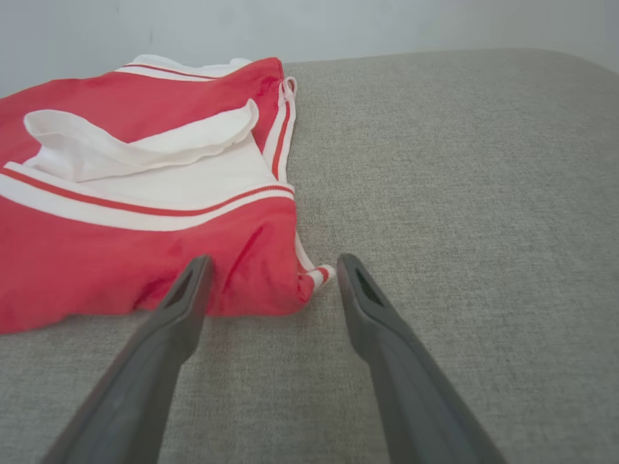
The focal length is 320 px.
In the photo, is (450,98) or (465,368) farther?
(450,98)

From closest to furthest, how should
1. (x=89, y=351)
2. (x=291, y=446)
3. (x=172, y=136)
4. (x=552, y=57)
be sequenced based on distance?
(x=291, y=446)
(x=89, y=351)
(x=172, y=136)
(x=552, y=57)

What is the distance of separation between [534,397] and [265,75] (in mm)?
240

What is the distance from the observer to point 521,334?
0.113 metres

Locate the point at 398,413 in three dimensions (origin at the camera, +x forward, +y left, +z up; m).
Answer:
(0.063, -0.018, -0.038)

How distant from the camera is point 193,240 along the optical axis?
0.124 meters

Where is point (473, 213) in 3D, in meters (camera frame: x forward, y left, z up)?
(0.150, -0.075, 0.008)

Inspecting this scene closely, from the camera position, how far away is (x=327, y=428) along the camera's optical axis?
95mm

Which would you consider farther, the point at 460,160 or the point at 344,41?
the point at 344,41

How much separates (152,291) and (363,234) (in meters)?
0.093

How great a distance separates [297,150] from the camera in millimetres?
188

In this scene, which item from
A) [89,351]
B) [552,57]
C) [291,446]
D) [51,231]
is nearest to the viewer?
[291,446]

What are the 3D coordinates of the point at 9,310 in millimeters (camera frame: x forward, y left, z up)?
(116, 124, -32)

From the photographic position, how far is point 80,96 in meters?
0.245

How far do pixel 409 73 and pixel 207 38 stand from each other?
0.298m

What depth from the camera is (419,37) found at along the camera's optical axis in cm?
43.2

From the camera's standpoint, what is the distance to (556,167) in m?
0.172

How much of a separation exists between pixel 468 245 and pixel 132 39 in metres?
0.490

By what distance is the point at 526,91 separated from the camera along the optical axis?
0.235 meters

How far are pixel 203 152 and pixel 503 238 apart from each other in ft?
0.497

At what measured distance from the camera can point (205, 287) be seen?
0.098m

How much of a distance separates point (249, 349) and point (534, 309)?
0.349 ft

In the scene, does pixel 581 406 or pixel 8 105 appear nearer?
pixel 581 406
